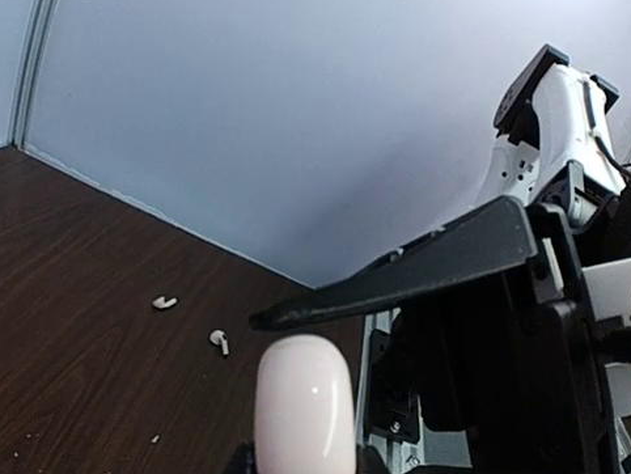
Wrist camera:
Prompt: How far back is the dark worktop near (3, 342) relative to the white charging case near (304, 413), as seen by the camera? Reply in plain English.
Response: From the camera, the dark worktop near (3, 342) is more distant than the white charging case near (304, 413) by 27.0 cm.

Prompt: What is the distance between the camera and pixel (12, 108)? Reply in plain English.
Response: The camera is separated from pixel (12, 108) by 66.7 cm.

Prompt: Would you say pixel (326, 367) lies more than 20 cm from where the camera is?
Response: no

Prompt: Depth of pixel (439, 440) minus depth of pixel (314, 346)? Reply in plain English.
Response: The depth of pixel (439, 440) exceeds that of pixel (314, 346) by 39.2 cm.

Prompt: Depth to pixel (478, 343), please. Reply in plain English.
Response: As far as I can tell, pixel (478, 343) is 13.9 cm from the camera.

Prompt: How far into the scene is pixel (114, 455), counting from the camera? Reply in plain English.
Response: From the lens, pixel (114, 455) is about 31.1 cm away.

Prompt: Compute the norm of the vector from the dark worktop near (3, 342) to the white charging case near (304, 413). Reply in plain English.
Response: The actual distance between the dark worktop near (3, 342) and the white charging case near (304, 413) is close to 41.1 cm.

